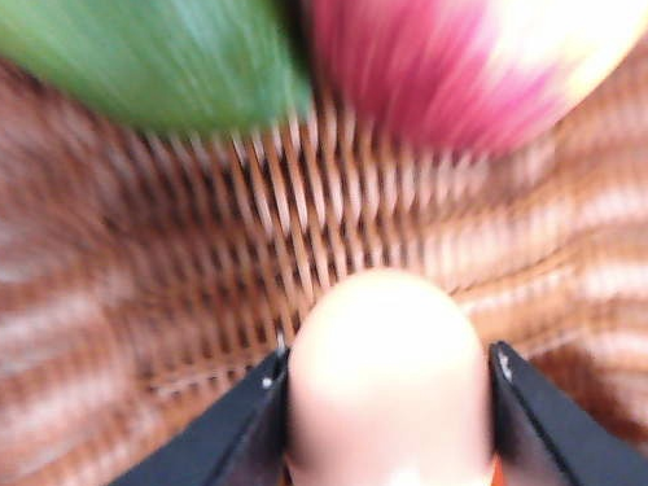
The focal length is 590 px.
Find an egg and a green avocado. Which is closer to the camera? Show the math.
Egg: at (392, 432), depth ≈ 10.2 cm
Green avocado: at (149, 16), depth ≈ 12.5 cm
Depths: 10.2 < 12.5
Answer: egg
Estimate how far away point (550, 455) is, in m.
0.084
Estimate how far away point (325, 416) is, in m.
0.104
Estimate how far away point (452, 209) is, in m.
0.188
